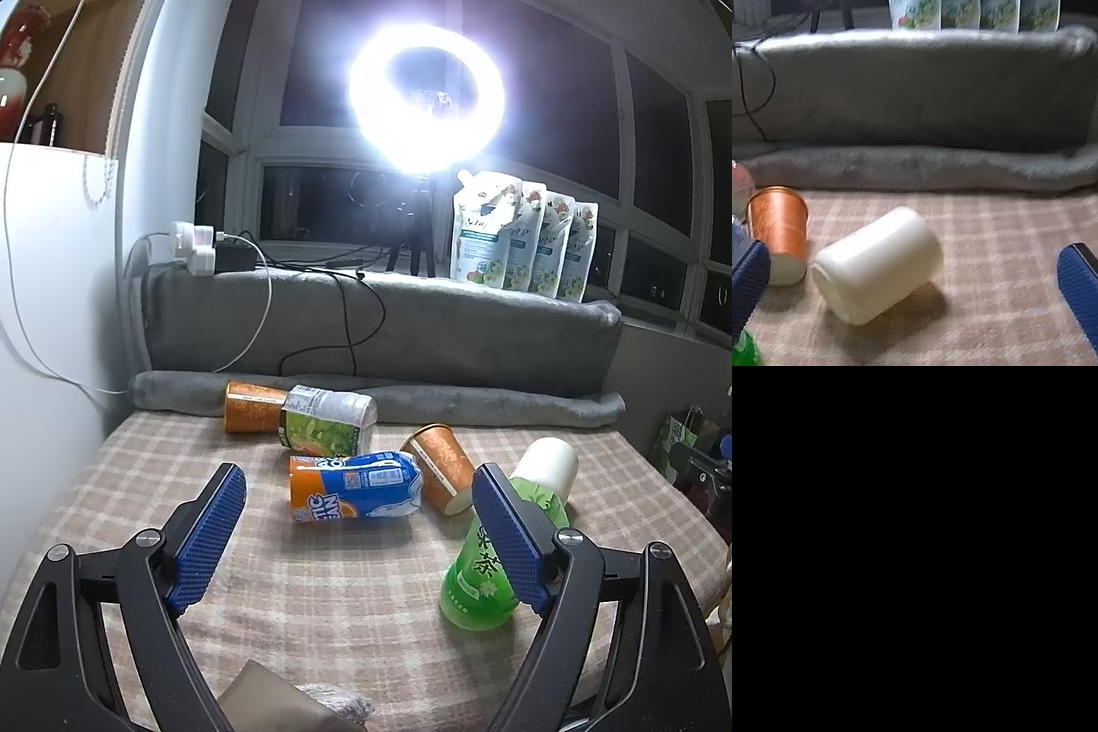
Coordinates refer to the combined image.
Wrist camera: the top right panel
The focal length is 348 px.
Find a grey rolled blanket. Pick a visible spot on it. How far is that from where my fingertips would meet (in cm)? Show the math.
Where the fingertips would meet: at (915, 241), depth ≈ 12.9 cm
Grey rolled blanket: at (910, 167), depth ≈ 45.0 cm
Ahead = object depth - fingertip depth = 45.0 - 12.9 = 32.1 cm
Right of the fingertips ≈ -0.3 cm
Down from the fingertips ≈ -0.8 cm
Total distance = √(ahead² + right² + down²) = √(32.1² + (-0.3)² + (-0.8)²) = 32.1 cm
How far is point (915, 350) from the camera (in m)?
0.239
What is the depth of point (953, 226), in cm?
39.0
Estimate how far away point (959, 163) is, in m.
0.438
